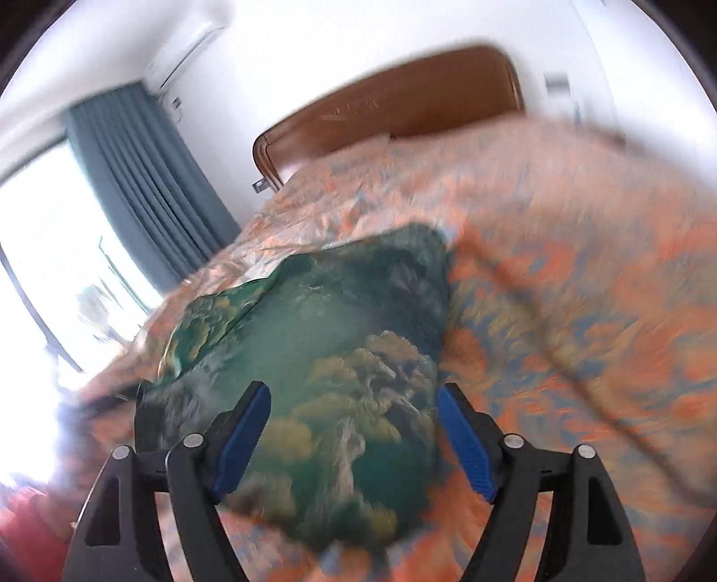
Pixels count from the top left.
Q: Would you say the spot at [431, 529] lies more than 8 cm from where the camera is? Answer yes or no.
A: Yes.
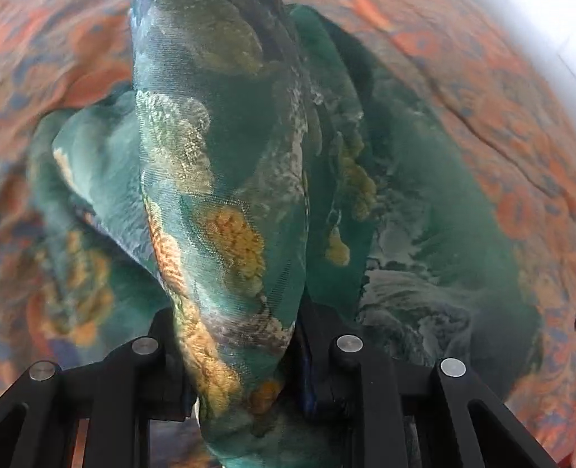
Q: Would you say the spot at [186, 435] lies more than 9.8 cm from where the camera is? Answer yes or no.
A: Yes.
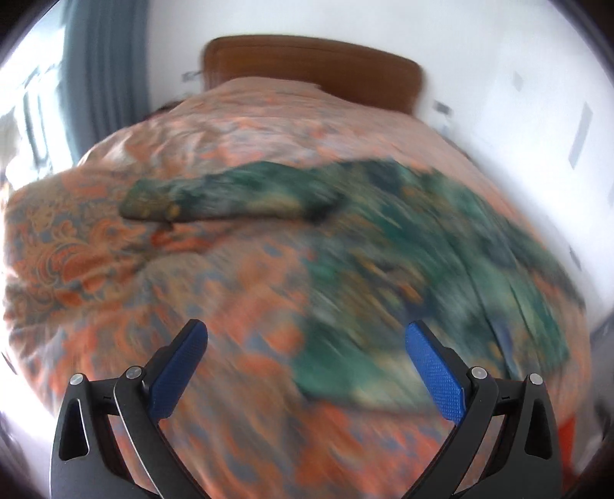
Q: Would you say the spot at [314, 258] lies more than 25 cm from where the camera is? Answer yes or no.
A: Yes.
